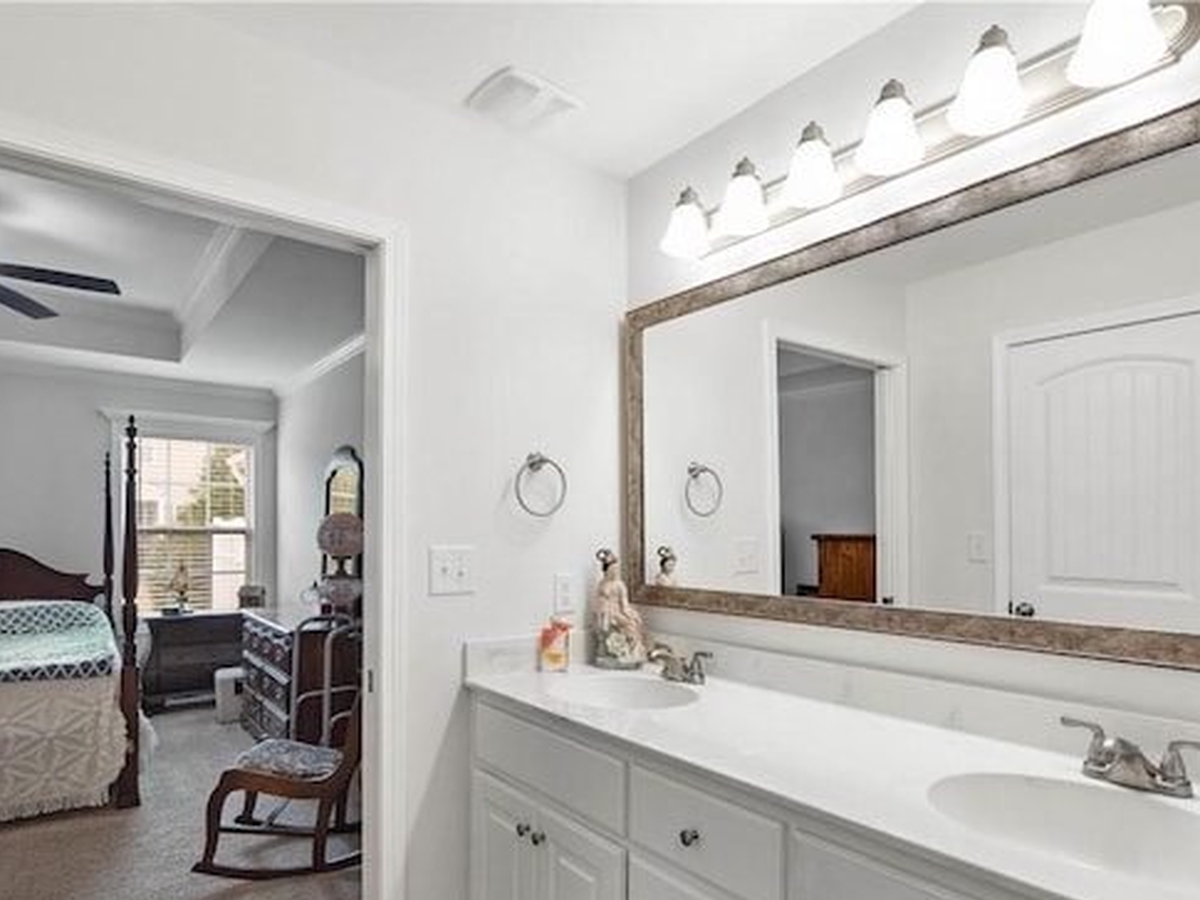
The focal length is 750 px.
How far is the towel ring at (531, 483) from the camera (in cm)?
217.0
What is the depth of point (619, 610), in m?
2.199
